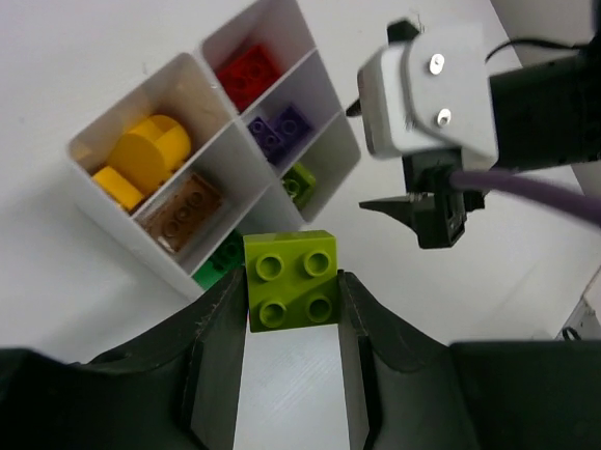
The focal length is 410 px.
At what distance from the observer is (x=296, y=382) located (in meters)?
0.38

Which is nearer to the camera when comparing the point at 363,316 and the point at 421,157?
the point at 363,316

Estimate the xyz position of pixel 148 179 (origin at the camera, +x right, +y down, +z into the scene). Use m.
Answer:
(-0.107, -0.032, 0.291)

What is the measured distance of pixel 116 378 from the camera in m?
0.05

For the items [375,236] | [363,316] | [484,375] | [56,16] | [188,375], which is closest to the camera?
[484,375]

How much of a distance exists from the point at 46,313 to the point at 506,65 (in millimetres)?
680

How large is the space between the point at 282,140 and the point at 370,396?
0.32 metres

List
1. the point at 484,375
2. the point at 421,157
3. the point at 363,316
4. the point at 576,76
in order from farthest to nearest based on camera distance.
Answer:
the point at 576,76
the point at 421,157
the point at 363,316
the point at 484,375

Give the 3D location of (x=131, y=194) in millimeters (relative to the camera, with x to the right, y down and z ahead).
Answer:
(-117, -21, 284)

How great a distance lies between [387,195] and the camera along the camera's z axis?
1.541 ft

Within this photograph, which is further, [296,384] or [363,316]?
[296,384]

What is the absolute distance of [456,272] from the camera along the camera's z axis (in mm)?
502

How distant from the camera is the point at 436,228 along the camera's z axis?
0.679ft

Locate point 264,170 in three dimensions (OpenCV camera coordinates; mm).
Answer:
(-26, -39, 292)

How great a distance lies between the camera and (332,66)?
461 mm

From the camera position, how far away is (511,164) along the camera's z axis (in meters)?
0.22

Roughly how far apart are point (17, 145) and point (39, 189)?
3.6cm

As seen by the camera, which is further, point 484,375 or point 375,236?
point 375,236

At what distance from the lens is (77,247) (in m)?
0.32

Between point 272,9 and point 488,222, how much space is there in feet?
1.32

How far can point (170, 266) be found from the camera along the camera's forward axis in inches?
10.42

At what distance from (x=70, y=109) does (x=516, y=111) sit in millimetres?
322

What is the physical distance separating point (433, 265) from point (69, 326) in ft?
1.25
